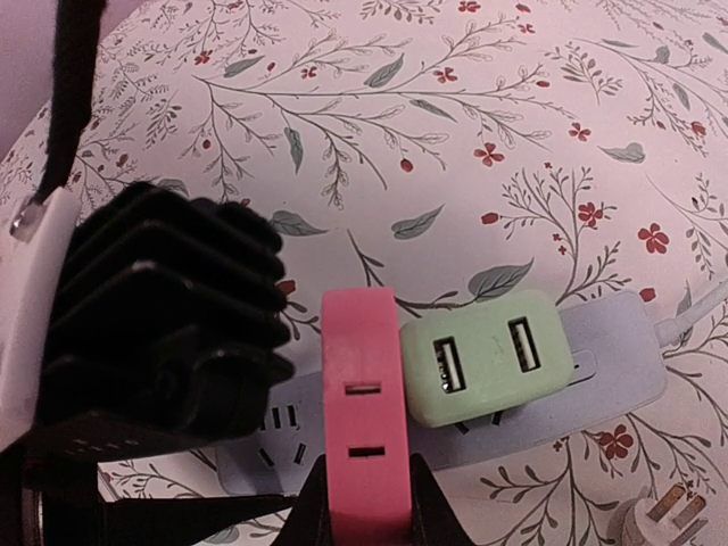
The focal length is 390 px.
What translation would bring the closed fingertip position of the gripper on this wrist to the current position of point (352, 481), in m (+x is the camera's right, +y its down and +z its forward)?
(-0.004, -0.012, -0.025)

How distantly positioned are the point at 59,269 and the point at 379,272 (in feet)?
0.464

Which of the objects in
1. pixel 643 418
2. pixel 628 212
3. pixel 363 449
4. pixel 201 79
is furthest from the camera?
pixel 201 79

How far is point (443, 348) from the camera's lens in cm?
8.6

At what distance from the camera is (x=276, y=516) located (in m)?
0.145

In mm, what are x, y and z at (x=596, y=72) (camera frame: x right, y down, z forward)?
(142, -122, 188)

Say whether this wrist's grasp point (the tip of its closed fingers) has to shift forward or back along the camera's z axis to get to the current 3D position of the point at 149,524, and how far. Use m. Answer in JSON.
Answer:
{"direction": "back", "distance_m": 0.017}

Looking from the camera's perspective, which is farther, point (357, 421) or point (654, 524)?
point (654, 524)

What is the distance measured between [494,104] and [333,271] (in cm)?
12.6

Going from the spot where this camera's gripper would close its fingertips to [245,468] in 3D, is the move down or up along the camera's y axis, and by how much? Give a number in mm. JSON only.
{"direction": "down", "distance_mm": 20}

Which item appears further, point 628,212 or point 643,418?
point 628,212

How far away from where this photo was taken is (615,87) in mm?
182

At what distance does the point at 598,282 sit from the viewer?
151 millimetres

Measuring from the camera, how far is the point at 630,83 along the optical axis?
0.592 feet

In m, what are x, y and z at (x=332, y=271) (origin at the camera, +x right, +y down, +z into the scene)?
(-0.015, 0.000, 0.177)

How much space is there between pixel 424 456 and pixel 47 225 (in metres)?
0.119

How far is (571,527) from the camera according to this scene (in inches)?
4.72

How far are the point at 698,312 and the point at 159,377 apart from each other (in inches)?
8.04

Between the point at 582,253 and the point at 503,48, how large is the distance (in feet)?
0.461

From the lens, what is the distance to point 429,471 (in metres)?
0.080

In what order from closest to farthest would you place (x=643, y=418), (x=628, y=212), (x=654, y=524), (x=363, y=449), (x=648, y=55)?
(x=363, y=449) → (x=654, y=524) → (x=643, y=418) → (x=628, y=212) → (x=648, y=55)

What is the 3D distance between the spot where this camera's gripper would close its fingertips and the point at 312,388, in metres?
0.045

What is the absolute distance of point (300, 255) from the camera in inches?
7.23

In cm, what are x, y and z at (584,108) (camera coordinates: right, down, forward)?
(12.2, -9.1, 18.1)

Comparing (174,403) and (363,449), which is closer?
(174,403)

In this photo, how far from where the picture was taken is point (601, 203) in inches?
6.38
